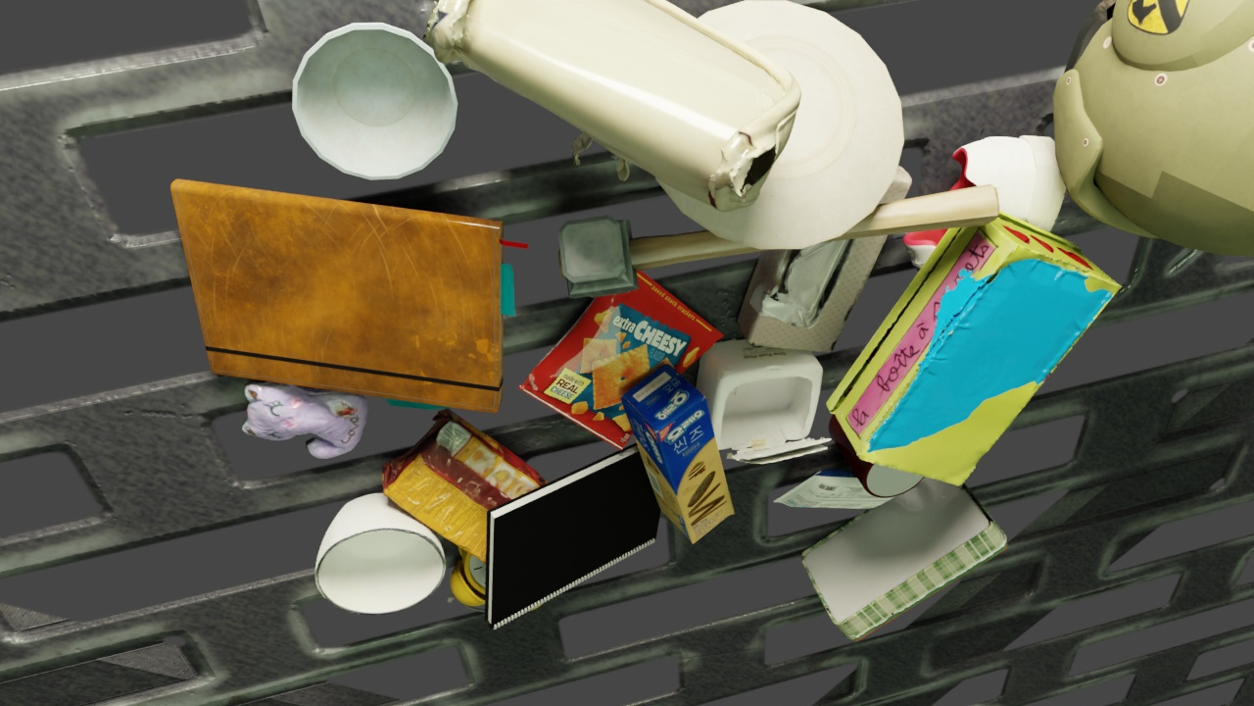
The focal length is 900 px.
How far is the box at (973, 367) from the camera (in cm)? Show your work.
Edge pixels: (1057, 235), (871, 463)
Physical size ≈ 24.5 cm
Size in the image = √((1057 − 871)² + (463 − 235)²) = 294 px
Distance from the camera = focal length × physical size ÷ size in the image = 900 × 24.5 ÷ 294 = 75.0 cm
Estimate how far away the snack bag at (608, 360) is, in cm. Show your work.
Edge pixels: (676, 296), (569, 419)
Physical size ≈ 14.4 cm
Size in the image = √((676 − 569)² + (419 − 296)²) = 163 px
Distance from the camera = focal length × physical size ÷ size in the image = 900 × 14.4 ÷ 163 = 79.5 cm
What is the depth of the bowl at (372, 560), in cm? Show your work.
Edge pixels: (315, 559), (446, 560)
Physical size ≈ 12.2 cm
Size in the image = √((446 − 315)² + (560 − 559)²) = 131 px
Distance from the camera = focal length × physical size ÷ size in the image = 900 × 12.2 ÷ 131 = 83.8 cm
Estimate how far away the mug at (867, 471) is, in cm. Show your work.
Edge pixels: (829, 423), (917, 484)
Physical size ≈ 11.0 cm
Size in the image = √((917 − 829)² + (484 − 423)²) = 107 px
Distance from the camera = focal length × physical size ÷ size in the image = 900 × 11.0 ÷ 107 = 92.5 cm
